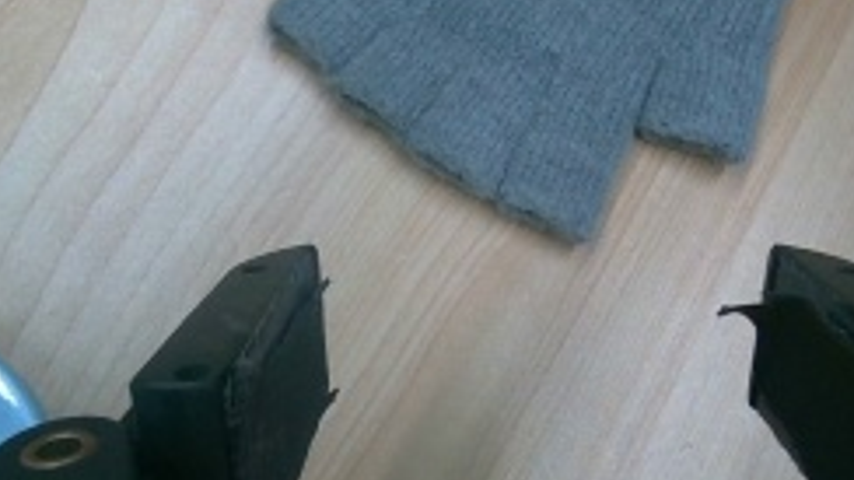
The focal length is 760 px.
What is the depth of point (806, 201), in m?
0.197
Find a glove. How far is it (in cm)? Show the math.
Position in the image: (530, 26)
Endpoints: (320, 68), (764, 68)
Size in pixels = 764 − 320 = 444 px
Actual size ≈ 11.4 cm
Distance = focal length × actual size ÷ size in pixels = 760 × 11.4 ÷ 444 = 19.5 cm
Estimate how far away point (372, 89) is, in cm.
17.7
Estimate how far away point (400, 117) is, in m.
0.177
